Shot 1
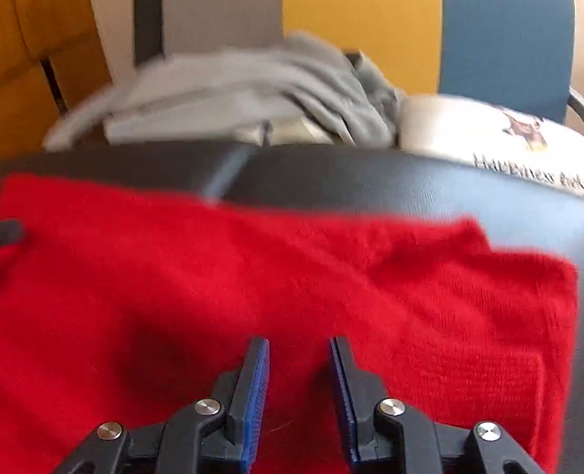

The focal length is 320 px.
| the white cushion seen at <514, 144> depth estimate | 18.0in. |
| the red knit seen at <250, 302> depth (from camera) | 5.7in. |
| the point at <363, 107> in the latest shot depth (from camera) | 23.5in. |
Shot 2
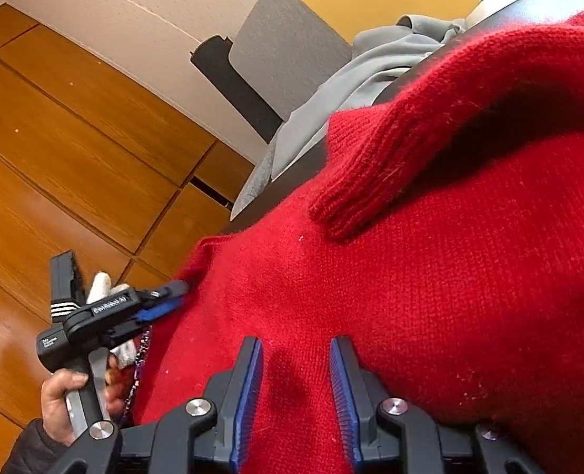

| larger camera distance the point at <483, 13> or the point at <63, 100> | The point at <63, 100>. |
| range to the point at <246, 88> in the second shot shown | 44.8in. |
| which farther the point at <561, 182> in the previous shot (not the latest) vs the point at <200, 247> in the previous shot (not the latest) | The point at <561, 182> in the previous shot (not the latest). |
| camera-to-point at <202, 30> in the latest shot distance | 45.3in. |
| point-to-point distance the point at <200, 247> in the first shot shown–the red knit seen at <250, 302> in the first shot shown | 1.7in. |
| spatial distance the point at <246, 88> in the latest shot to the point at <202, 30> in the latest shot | 15.1in. |
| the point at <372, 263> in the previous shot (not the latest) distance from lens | 6.5in. |
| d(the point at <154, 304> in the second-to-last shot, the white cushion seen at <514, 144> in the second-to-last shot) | 23.2in. |
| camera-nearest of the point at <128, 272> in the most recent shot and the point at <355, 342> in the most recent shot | The point at <355, 342> in the most recent shot. |
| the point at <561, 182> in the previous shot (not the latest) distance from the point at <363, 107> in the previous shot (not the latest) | 16.1in. |
